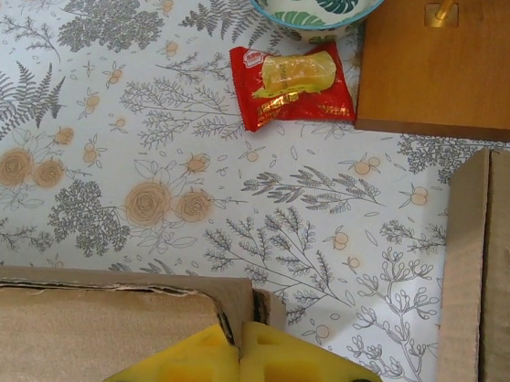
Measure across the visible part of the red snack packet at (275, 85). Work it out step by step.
Real span ≈ 8.9 cm
Edge pixels: (236, 90), (343, 79)
Apparent span = sqrt((343 - 236)^2 + (90 - 79)^2) = 108 px
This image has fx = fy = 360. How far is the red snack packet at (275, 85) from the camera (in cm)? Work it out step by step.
Depth = focal length * real span / apparent span = 360 * 8.9 / 108 = 29.7 cm
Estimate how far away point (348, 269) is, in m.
0.262
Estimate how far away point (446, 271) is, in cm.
24.3
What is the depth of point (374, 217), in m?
0.271
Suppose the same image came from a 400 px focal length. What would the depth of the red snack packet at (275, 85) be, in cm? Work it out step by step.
Depth = focal length * real span / apparent span = 400 * 8.9 / 108 = 33.0 cm
